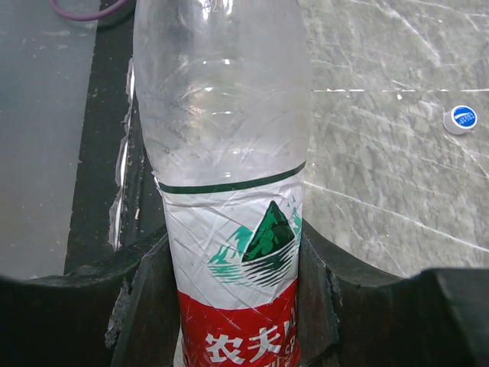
From the wrist camera view, how far is the white cap from the fingertips? Roughly is fine. -> 315 mm
